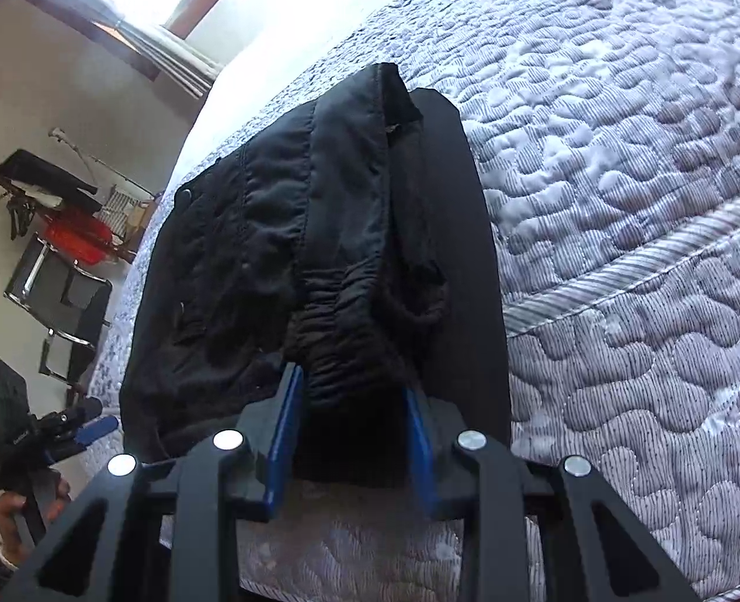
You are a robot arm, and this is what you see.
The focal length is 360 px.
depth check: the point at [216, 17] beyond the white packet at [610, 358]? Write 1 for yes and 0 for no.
Can't see any white packet
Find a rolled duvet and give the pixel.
Not visible
